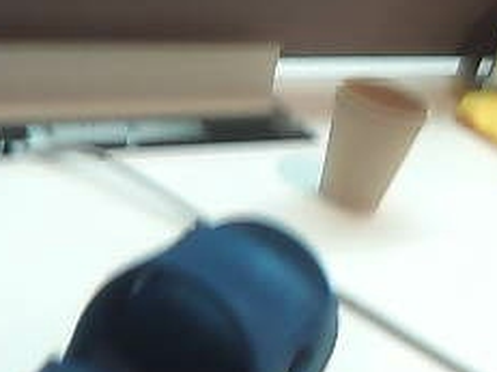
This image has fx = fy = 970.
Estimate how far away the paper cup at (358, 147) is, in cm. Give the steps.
True size ≈ 10.8 cm
Opposite edges: (331, 198), (392, 84)
Apparent size = √((392 − 331)² + (198 − 84)²) = 129 px
Depth = focal length × true size / apparent size = 970 × 10.8 / 129 = 81.2 cm
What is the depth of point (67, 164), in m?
0.786
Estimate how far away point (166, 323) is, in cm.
48.9
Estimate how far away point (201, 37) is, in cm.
95.6
